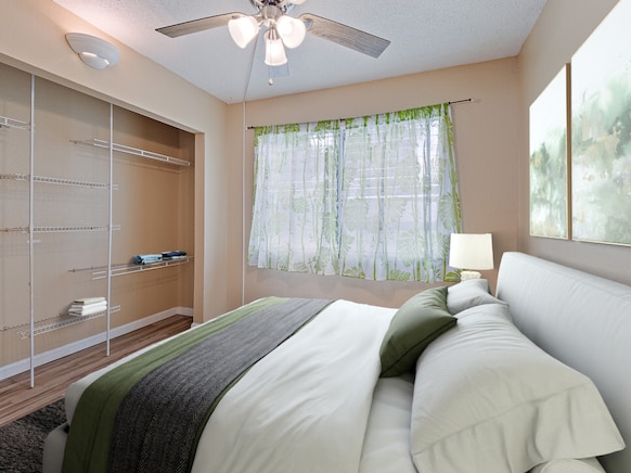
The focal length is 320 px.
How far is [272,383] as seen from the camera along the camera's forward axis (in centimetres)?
125

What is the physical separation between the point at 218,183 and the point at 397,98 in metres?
2.22

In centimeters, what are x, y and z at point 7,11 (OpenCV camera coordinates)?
(-187, -136, 189)

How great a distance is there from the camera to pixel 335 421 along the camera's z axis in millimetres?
1015

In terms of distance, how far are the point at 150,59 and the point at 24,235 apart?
1.86m

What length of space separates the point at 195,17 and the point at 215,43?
1.15ft

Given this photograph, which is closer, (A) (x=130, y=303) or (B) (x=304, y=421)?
(B) (x=304, y=421)

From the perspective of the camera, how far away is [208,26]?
70.8 inches

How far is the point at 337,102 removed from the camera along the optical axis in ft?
11.4

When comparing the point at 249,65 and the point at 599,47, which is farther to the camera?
the point at 249,65

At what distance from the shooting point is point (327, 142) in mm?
3444

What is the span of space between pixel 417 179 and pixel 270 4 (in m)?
1.99

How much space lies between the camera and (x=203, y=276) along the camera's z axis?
146 inches

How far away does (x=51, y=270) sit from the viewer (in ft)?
9.32

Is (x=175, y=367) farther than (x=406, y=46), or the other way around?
(x=406, y=46)

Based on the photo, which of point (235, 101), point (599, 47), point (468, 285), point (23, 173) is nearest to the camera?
point (599, 47)

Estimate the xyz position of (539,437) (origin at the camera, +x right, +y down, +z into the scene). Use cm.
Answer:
(54, 49, 81)

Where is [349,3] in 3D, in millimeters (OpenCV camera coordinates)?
(229, -1570, 2134)

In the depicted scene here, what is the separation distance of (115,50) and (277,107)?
1729 millimetres

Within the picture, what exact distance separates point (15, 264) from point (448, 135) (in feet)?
12.6

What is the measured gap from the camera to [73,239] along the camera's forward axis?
303 cm

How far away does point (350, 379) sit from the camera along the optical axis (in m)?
1.29

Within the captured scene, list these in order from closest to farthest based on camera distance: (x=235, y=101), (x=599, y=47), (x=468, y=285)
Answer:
(x=599, y=47), (x=468, y=285), (x=235, y=101)
